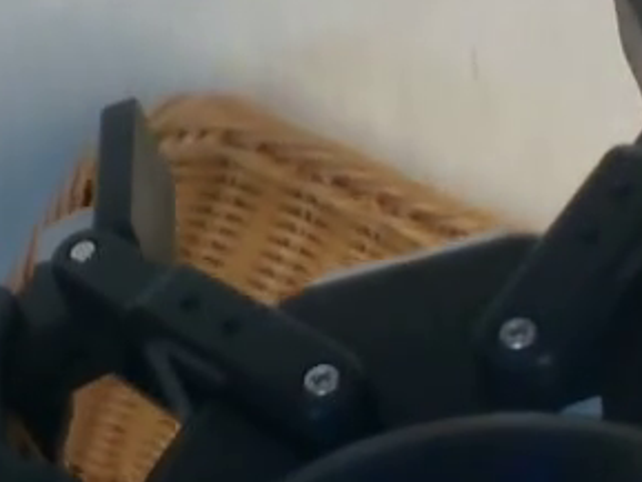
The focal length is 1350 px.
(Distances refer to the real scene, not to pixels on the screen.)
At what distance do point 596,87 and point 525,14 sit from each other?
3.5 centimetres

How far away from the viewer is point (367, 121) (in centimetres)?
41.4

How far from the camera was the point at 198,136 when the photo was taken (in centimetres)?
33.9

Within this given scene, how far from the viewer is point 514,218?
44.1 cm

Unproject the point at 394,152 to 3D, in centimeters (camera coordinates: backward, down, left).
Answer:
(-42.1, -2.8, -2.3)

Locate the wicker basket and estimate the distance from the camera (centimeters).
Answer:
(256,201), 40.6 centimeters

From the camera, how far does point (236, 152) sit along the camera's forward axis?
34.3 cm

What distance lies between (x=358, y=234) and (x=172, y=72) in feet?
0.251

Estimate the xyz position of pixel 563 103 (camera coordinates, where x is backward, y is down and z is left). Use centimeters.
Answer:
(-42.0, -4.2, -7.3)

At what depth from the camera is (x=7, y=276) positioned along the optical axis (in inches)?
16.73

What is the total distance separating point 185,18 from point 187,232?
65mm

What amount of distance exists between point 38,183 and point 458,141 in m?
0.130

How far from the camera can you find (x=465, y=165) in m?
0.427

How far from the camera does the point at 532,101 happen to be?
418mm

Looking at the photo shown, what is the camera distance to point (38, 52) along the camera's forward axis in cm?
38.7
